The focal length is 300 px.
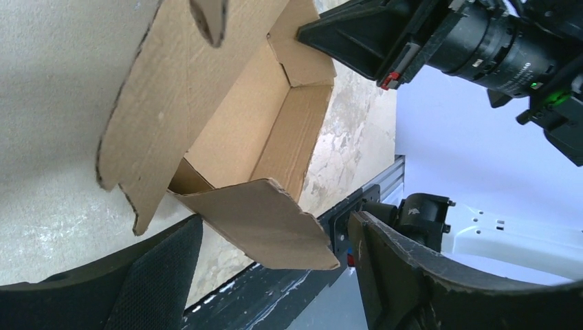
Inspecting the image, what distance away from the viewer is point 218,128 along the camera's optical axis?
0.757 feet

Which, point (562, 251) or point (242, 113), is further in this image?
point (562, 251)

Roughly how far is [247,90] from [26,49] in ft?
0.467

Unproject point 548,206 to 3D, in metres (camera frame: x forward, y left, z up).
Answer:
(0.604, -0.523, -0.081)

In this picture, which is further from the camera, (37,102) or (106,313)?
(37,102)

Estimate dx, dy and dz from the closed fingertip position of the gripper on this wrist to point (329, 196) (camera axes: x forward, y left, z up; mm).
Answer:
(308, -60, -20)

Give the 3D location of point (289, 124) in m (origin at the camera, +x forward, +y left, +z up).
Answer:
(0.288, 0.006, 0.042)

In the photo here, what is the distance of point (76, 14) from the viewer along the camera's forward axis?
16.9cm

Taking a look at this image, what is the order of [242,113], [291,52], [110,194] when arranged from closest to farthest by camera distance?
[110,194]
[242,113]
[291,52]

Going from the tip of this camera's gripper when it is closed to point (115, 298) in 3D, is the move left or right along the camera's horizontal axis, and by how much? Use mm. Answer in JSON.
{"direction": "left", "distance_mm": 40}

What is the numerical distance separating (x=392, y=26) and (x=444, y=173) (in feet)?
1.870

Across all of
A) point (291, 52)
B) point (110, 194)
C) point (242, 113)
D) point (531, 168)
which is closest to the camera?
point (110, 194)

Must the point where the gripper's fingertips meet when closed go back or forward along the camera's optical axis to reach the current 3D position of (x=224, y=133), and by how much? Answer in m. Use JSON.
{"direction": "forward", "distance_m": 0.088}

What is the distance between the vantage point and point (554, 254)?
362mm

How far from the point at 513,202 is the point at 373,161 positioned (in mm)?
335

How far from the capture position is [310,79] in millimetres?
301

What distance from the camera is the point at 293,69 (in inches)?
11.64

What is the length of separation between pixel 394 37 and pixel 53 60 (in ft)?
0.770

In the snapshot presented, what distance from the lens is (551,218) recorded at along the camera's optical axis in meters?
0.607

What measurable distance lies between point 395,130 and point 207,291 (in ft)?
2.050

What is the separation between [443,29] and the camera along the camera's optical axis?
21.2cm

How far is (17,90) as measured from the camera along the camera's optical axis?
5.98 inches

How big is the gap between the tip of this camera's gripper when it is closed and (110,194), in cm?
12.3

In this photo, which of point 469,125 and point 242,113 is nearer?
point 242,113

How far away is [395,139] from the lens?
76.3 cm

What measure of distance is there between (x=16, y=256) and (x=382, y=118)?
58.6cm

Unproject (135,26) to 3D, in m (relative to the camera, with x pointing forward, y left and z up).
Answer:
(0.196, 0.108, 0.094)
